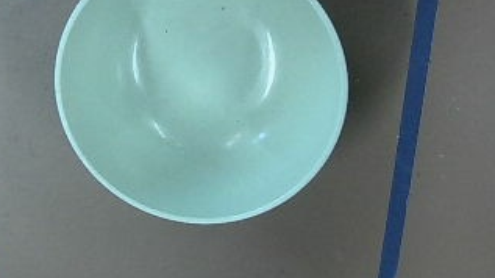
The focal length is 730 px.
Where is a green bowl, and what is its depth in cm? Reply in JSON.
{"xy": [203, 74], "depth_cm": 38.5}
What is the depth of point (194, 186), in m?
0.368
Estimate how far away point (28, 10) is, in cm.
38.9
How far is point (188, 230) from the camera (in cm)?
41.9
